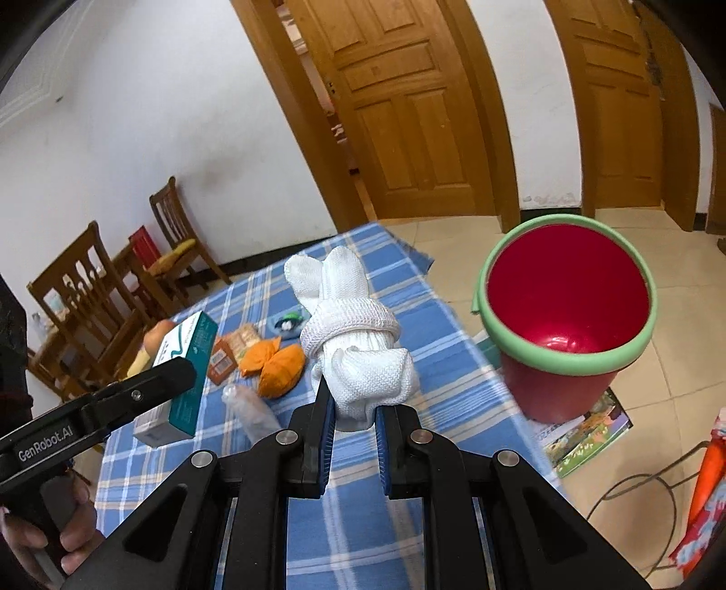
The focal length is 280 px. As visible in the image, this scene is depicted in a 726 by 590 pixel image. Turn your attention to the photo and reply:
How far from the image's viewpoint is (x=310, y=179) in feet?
4.428

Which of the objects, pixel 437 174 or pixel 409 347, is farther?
pixel 437 174

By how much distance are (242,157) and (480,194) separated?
4.412ft

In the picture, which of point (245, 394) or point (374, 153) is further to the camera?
point (374, 153)

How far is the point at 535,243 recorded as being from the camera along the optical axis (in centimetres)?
34.6

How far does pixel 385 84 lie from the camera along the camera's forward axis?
1.122 metres

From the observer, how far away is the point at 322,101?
1392mm

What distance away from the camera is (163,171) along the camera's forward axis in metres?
1.435

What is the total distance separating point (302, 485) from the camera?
6.5 cm

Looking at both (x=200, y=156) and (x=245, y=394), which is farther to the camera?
(x=200, y=156)

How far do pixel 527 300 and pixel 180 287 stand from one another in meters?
2.454

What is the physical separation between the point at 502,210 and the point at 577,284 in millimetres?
1008

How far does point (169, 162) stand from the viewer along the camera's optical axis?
4.535ft

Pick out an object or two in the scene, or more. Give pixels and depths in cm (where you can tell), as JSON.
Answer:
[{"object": "orange cloth", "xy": [272, 363], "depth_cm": 26.3}, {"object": "clear plastic wrap", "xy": [249, 408]}]

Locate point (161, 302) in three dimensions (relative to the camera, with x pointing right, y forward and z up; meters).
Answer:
(-1.045, 1.247, 0.046)

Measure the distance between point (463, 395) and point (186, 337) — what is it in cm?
20.5

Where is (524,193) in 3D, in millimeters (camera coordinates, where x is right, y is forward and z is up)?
(800, 1075, 556)

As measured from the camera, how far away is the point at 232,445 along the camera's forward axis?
0.774 feet
